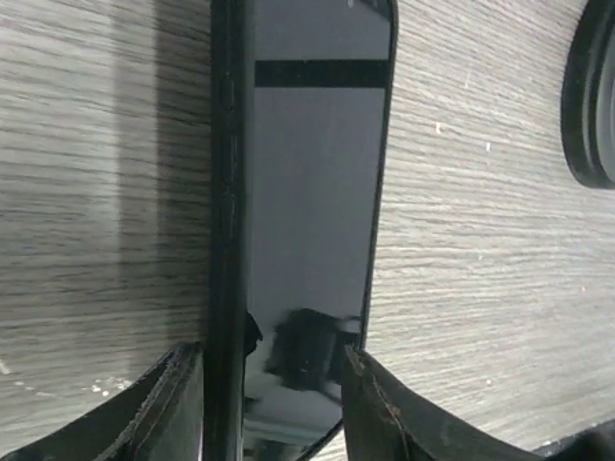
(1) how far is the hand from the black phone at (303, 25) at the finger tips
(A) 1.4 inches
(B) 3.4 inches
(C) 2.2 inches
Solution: B
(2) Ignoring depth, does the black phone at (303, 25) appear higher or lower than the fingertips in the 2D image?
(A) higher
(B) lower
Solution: A
